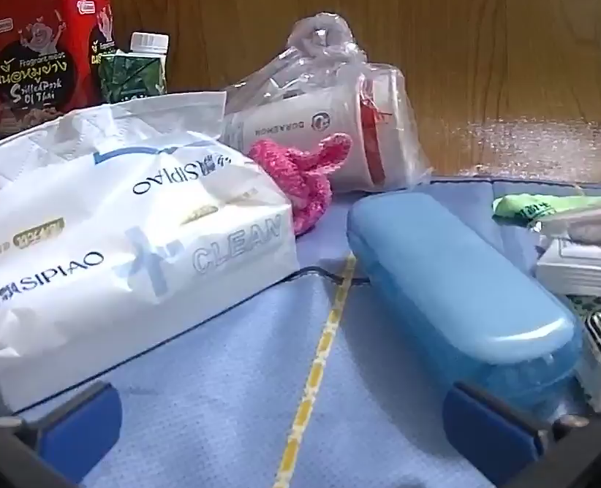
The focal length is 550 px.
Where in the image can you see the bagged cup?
(335, 124)

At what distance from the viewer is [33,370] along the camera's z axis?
0.186 meters

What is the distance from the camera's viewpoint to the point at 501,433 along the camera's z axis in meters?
0.108

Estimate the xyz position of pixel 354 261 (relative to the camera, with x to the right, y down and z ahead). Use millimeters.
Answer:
(28, 9, 288)

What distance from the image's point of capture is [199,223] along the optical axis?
23.7cm

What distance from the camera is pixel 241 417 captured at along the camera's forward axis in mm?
186

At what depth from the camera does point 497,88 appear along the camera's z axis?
17.27 inches

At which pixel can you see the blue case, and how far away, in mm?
[459,271], 203 mm

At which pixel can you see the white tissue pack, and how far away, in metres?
(120,245), 0.216 metres

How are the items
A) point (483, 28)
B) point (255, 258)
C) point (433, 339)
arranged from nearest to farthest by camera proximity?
1. point (433, 339)
2. point (255, 258)
3. point (483, 28)

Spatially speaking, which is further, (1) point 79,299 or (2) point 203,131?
(2) point 203,131

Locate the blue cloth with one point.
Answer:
[320, 420]

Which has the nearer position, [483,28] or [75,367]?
[75,367]

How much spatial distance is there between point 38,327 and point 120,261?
44 mm

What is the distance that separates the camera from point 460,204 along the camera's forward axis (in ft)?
1.186

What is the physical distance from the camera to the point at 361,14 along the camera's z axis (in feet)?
1.420

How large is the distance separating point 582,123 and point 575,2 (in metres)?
0.108

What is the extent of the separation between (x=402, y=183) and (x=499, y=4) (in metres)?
0.192

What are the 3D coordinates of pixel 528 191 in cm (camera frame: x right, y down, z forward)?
(16.9, -4.0, 37.9)

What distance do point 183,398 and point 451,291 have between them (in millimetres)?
107

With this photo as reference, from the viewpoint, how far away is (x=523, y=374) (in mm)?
161
